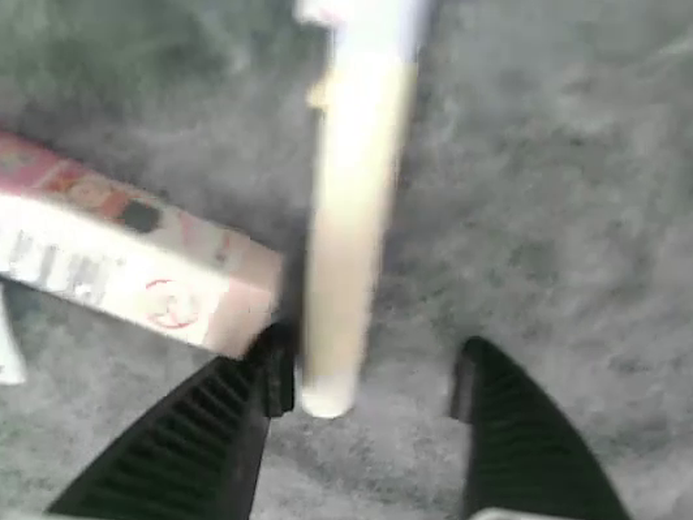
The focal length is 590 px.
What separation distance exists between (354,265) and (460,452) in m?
0.057

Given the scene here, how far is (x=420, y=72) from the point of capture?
9.2 centimetres

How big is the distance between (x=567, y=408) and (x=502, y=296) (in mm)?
32

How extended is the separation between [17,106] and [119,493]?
6.3 centimetres

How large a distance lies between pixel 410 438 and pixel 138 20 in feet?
0.320

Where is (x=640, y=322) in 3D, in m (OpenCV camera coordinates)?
(0.057, 0.012, 0.114)

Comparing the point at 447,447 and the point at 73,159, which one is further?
the point at 447,447

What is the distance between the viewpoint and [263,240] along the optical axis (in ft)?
0.352

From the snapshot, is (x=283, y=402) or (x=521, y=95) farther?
(x=283, y=402)

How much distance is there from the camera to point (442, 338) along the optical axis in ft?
0.384

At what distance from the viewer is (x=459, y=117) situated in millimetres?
96

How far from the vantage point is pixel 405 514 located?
14.1cm

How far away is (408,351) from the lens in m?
0.119

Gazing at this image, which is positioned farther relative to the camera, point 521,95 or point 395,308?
point 395,308

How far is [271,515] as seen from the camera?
143 millimetres

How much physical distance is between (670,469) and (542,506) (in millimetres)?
67

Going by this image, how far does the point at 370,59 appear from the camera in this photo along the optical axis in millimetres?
84

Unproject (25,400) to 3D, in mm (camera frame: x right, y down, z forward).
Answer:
(-69, 30, 127)

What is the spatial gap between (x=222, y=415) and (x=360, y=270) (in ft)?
0.110

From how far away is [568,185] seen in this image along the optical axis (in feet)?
0.331

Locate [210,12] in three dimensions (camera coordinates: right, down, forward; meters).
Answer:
(-0.021, -0.037, 0.089)
